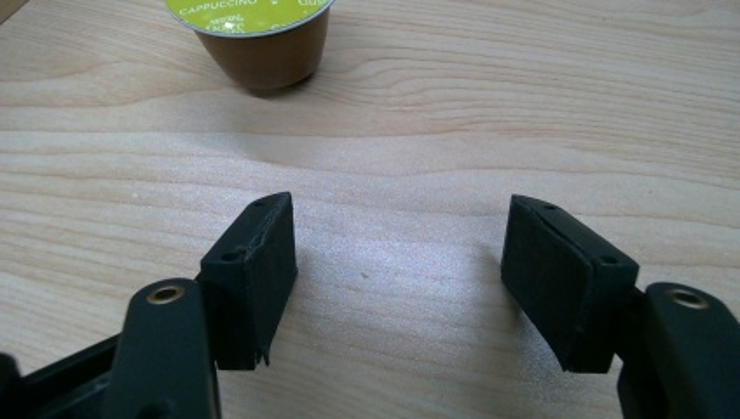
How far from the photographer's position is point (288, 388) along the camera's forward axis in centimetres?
9.2

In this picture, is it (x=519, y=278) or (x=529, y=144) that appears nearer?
(x=519, y=278)

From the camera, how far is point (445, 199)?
117 mm

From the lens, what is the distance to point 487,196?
0.118 metres

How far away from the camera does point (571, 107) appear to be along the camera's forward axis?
0.137 meters

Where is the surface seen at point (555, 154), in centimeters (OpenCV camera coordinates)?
(6.3, -1.9, 12.6)

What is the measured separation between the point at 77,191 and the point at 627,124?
7.27 inches

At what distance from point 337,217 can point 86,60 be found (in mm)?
122

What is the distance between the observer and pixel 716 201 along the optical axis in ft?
0.388

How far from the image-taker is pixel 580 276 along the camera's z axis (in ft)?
0.212

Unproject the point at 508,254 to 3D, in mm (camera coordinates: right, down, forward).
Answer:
(35, 11, 96)

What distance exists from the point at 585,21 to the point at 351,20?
0.327ft

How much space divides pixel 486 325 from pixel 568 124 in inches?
3.12

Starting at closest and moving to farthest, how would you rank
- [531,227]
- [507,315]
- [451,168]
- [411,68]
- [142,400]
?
[142,400] → [531,227] → [507,315] → [451,168] → [411,68]

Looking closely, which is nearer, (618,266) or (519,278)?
(618,266)

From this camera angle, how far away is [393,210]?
11.5 centimetres

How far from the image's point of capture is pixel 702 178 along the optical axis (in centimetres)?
12.2
